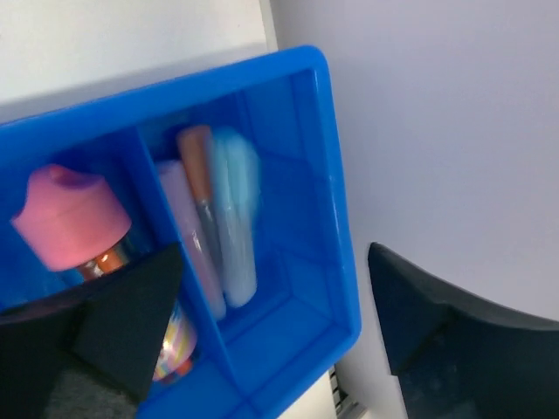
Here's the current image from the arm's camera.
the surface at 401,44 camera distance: 8.2 inches.
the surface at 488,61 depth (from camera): 7.0 inches.
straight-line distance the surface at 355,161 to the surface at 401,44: 3.6 inches.
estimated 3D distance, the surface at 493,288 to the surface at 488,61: 5.7 inches.
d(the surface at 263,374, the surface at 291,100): 6.8 inches.
